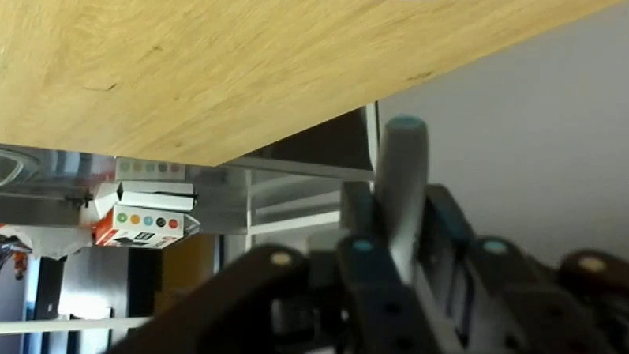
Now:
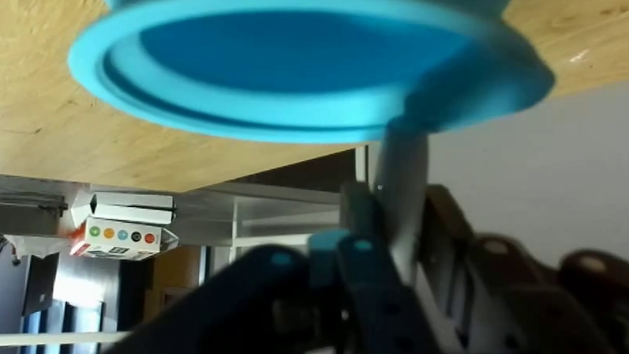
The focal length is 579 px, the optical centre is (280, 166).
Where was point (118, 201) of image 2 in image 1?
[143, 189]
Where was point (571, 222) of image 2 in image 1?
[576, 170]
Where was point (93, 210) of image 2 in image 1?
[120, 198]
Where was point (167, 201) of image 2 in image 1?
[188, 187]
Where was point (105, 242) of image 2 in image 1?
[132, 228]
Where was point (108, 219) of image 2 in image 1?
[134, 206]
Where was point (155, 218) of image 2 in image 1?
[177, 204]
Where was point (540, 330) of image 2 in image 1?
on the gripper
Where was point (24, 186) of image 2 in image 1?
[55, 175]
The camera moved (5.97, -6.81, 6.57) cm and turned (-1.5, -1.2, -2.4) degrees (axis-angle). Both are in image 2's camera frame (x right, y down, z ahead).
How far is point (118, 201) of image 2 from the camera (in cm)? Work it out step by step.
Match in image 1: (143, 189)
Lens distortion: small
Without the rotation = (143, 189) rotated by (1.5, 1.2, 2.4) degrees = (155, 168)
Disparity in x = 155 - 118 = 37 px
Pixels from centre = 155 - 280 = -125 px
Depth = (focal length × move right - pixels from centre × move ahead) / disparity = (579 × 5.97 - (-125) × 6.57) / 37 = (3456.63 - (-821.25)) / 37 = 4277.88 / 37 = 115.6 cm
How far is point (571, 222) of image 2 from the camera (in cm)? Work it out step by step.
Match in image 1: (576, 170)
Lens distortion: small
Without the rotation = (576, 170) rotated by (1.5, 1.2, 2.4) degrees = (591, 168)
Disparity in y = 168 - 222 = -54 px
Pixels from centre = 168 - 166 = 2 px
Depth = (focal length × move down - pixels from centre × move ahead) / disparity = (579 × (-6.81) - 2 × 6.57) / (-54) = (-3942.99 - 13.14) / (-54) = -3956.13 / (-54) = 73.3 cm
